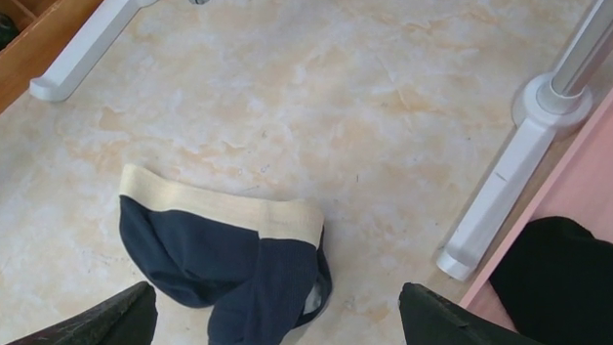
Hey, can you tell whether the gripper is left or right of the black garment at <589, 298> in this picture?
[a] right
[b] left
[b]
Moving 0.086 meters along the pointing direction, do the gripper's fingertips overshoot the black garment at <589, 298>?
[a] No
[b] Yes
[b]
